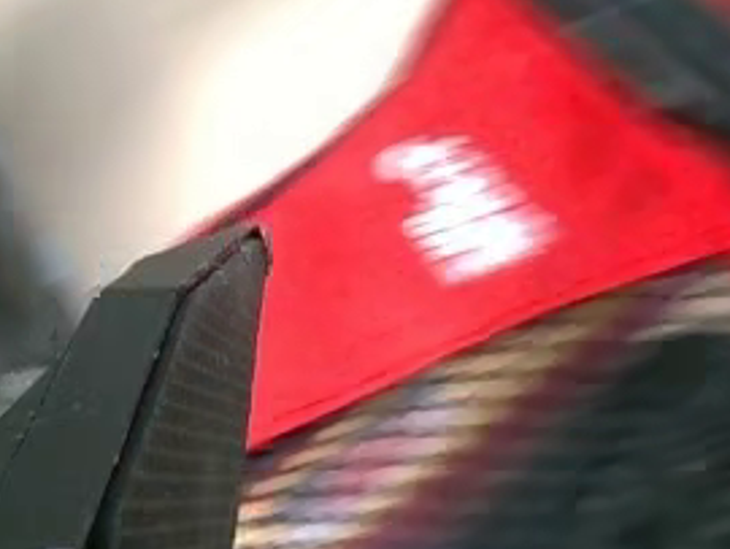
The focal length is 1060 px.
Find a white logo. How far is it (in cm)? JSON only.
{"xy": [474, 223], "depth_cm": 20.2}
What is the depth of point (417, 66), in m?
0.22
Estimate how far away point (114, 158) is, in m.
0.26
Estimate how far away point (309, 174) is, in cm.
22.0
